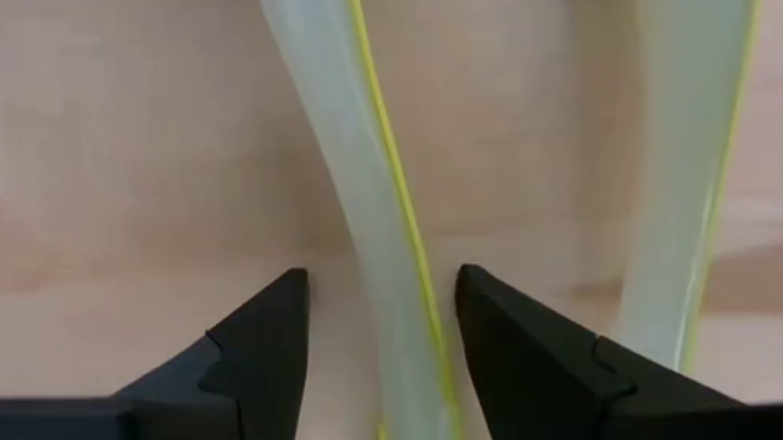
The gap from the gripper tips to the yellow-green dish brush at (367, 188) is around 0.025 meters.
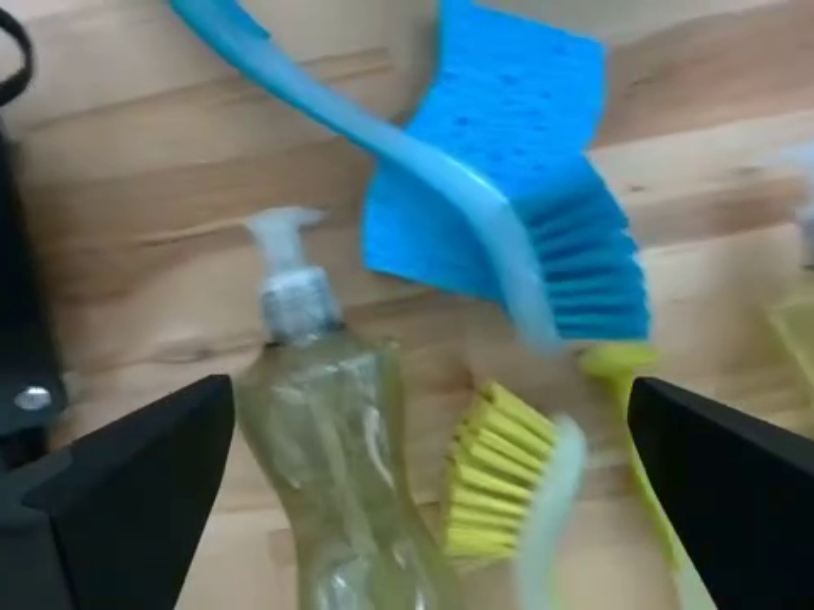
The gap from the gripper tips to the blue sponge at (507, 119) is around 0.139 meters.
